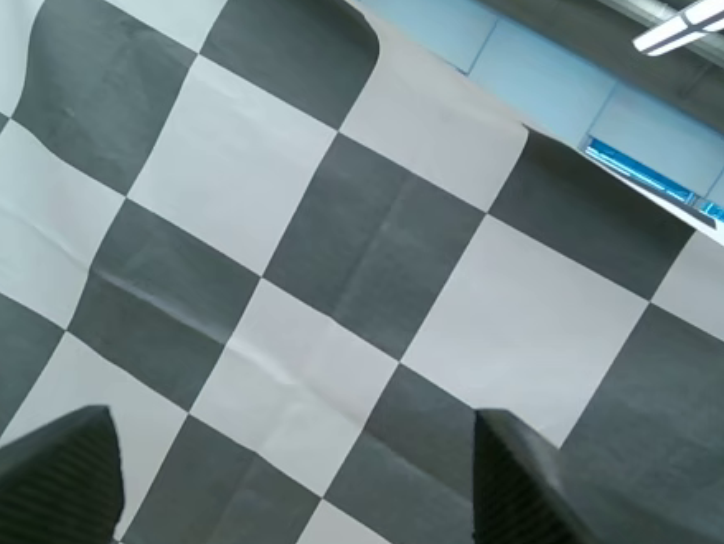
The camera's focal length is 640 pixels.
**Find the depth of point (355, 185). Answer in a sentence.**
The distance from the camera to point (355, 185) is 0.588 metres.

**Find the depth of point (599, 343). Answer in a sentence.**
The distance from the camera to point (599, 343) is 0.544 metres.

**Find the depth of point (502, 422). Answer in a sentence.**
The distance from the camera to point (502, 422) is 0.106 metres.

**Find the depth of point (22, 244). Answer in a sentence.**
The distance from the camera to point (22, 244) is 0.647 metres.

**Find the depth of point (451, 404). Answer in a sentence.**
The distance from the camera to point (451, 404) is 0.577 metres.

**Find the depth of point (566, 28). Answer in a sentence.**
The distance from the camera to point (566, 28) is 5.102 metres.

